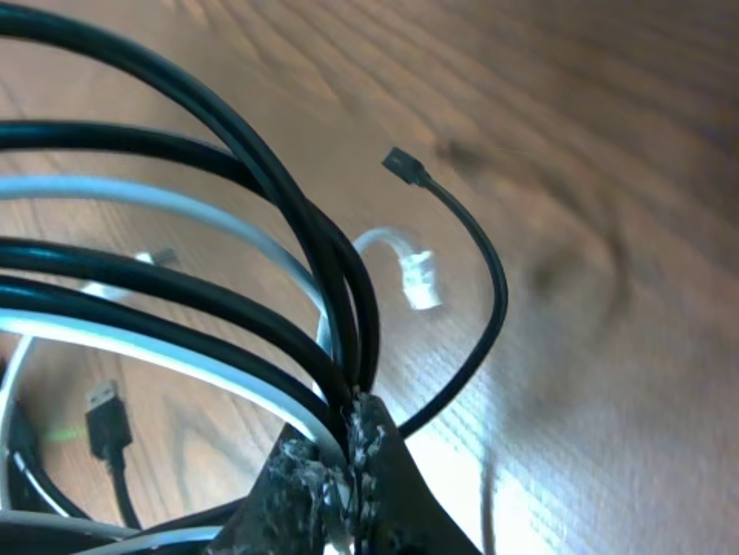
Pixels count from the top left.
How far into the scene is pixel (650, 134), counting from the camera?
It's 19.8 cm away.

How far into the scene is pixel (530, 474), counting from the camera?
It's 20.0 cm away.

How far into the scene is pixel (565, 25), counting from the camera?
It's 22.3 cm away.

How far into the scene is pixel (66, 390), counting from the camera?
It's 39.0 cm away.

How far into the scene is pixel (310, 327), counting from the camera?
It's 26.8 cm away.

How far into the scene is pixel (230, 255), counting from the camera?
It's 31.2 cm away.

